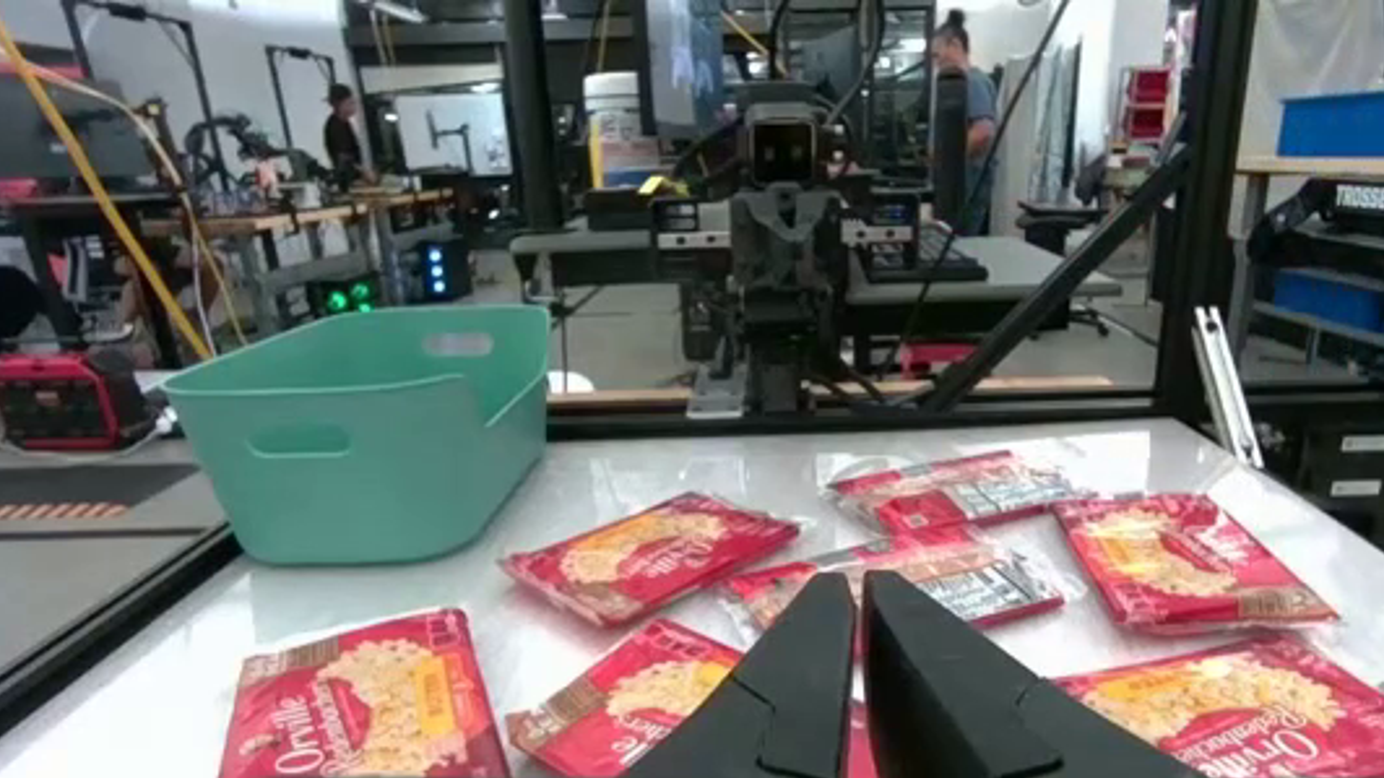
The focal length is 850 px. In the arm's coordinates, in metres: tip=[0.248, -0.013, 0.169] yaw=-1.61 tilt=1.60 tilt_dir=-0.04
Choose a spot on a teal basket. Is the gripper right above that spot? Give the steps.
Teal basket: at (362, 425)
Going straight down, the gripper lands: below the image
Offset right in the image ≈ -0.251 m
Offset up in the image ≈ 0.363 m
Image right, in the arm's axes = (cos(yaw), sin(yaw)) = (cos(-1.61), sin(-1.61)) = (-0.039, -0.999)
Image up, in the arm's axes = (-sin(yaw), cos(yaw)) = (0.999, -0.039)
Move = offset right × image right + offset up × image up = -0.251 × (-0.039, -0.999) + 0.363 × (0.999, -0.039) = (0.372, 0.237) m
Target = tip + move = (0.248, -0.013) + (0.372, 0.237) = (0.620, 0.224) m
Length of the move = √(0.372² + 0.237²) = 0.441 m
Lined up (within 0.02 m)? 0.441 ≥ 0.02, so no
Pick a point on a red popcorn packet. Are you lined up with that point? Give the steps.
Red popcorn packet: at (362, 703)
Going straight down, the gripper lands: below the image
Offset right in the image ≈ -0.202 m
Offset up in the image ≈ 0.221 m
Image right, in the arm's axes = (cos(yaw), sin(yaw)) = (cos(-1.61), sin(-1.61)) = (-0.039, -0.999)
Image up, in the arm's axes = (-sin(yaw), cos(yaw)) = (0.999, -0.039)
Move = offset right × image right + offset up × image up = -0.202 × (-0.039, -0.999) + 0.221 × (0.999, -0.039) = (0.229, 0.193) m
Target = tip + move = (0.248, -0.013) + (0.229, 0.193) = (0.477, 0.180) m
Length of the move = √(0.229² + 0.193²) = 0.299 m
Lined up (within 0.02 m)? 0.299 ≥ 0.02, so no
